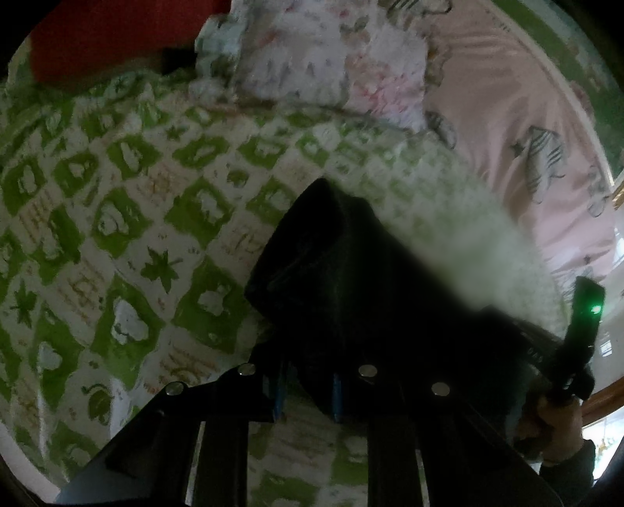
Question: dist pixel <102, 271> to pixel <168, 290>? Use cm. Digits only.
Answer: 4.5

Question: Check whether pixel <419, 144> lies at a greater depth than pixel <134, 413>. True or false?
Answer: true

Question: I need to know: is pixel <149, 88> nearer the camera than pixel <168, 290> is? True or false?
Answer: false

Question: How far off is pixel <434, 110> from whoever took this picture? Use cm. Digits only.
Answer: 39.7

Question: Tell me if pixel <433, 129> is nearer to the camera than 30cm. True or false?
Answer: false

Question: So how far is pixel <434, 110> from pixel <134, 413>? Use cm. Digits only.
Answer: 63.4

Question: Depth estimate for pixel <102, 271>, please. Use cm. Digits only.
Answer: 9.9

